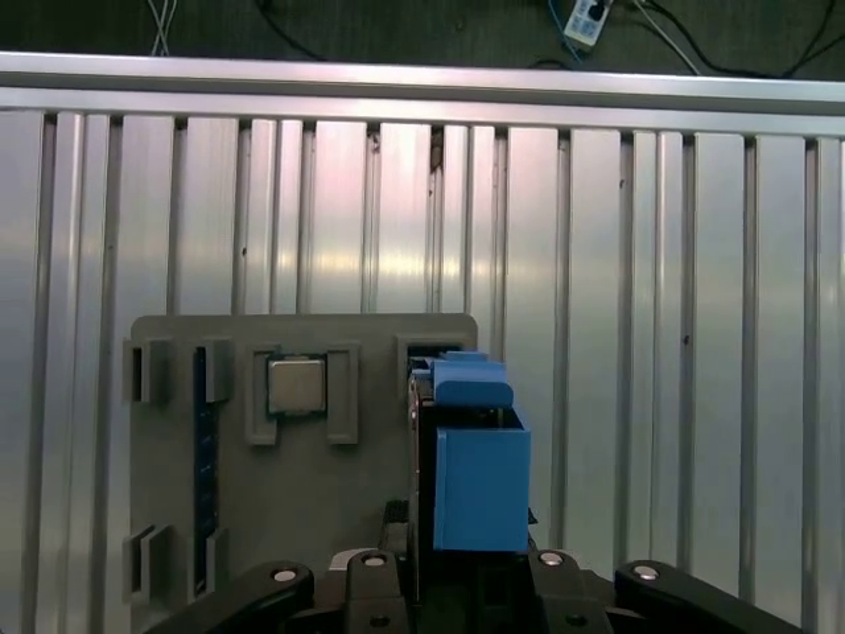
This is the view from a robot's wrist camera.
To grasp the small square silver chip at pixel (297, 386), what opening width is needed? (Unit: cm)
The small square silver chip at pixel (297, 386): about 3.2 cm.
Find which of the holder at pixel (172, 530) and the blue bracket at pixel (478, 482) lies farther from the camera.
It would be the holder.
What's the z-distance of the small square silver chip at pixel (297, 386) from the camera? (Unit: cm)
About 30.3 cm from the camera.
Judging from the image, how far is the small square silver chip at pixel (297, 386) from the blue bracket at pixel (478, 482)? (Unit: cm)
Best guess: 20.7 cm.
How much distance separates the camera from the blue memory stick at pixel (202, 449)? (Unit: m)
0.293 m from the camera.
